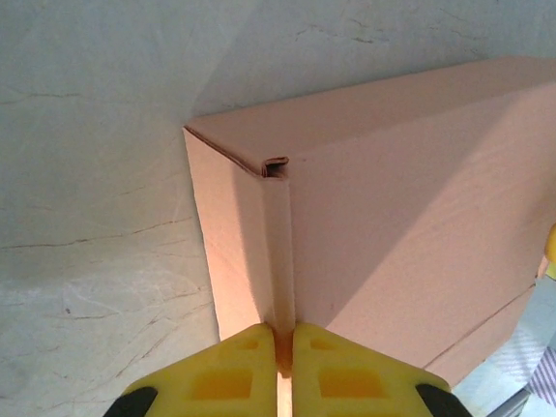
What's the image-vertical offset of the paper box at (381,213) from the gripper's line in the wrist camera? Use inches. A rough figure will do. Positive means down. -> -1
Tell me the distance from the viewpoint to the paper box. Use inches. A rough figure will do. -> 4
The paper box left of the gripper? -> No
